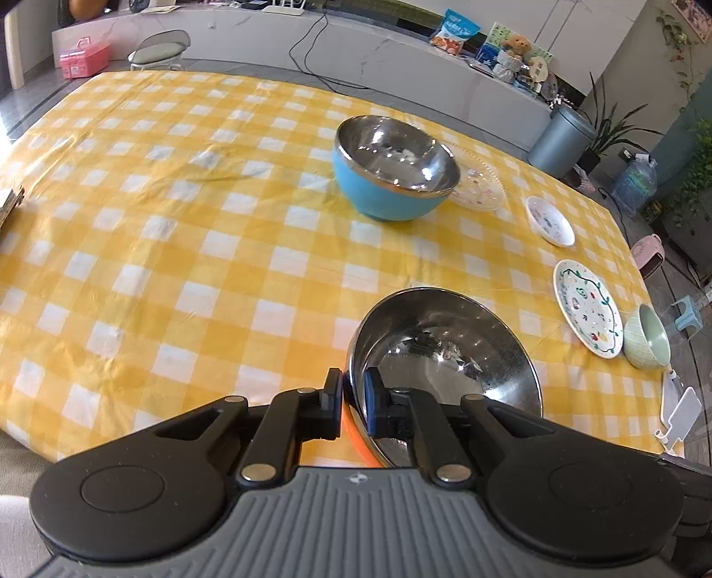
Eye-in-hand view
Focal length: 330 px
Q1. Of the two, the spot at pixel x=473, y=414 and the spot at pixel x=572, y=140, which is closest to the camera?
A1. spot at pixel x=473, y=414

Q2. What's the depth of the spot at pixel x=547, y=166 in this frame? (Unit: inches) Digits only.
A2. 58.3

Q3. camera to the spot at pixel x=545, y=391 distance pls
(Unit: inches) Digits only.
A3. 11.2

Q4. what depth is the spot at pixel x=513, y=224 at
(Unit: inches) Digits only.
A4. 16.3

